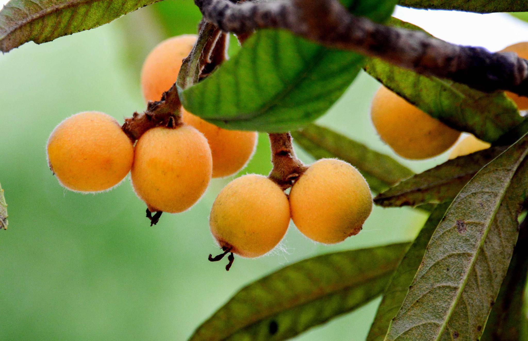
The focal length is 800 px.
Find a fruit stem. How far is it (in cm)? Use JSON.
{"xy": [183, 81], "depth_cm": 32.0}
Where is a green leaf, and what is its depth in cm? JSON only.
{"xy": [449, 99], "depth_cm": 38.2}
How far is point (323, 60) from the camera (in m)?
0.268
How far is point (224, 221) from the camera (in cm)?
33.7
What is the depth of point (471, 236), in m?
0.333
